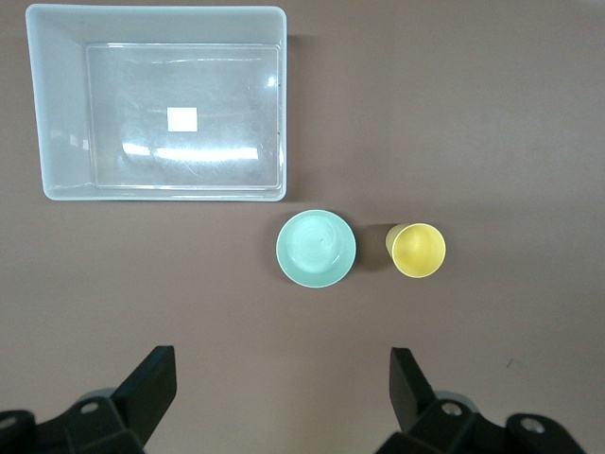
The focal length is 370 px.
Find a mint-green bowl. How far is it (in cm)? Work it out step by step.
Location: (316, 248)
Edge pixels: (276, 248), (355, 248)
Apparent size = 355 - 276 = 79 px
True size ≈ 12.1 cm
Distance = focal length × true size / apparent size = 370 × 12.1 / 79 = 56.7 cm
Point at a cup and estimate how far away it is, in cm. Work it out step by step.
Location: (414, 245)
Edge pixels: (415, 223), (415, 277)
Apparent size = 277 - 223 = 54 px
True size ≈ 8.1 cm
Distance = focal length × true size / apparent size = 370 × 8.1 / 54 = 55.5 cm
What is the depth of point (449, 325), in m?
0.613
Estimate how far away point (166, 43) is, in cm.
54.3
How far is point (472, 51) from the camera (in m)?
0.550
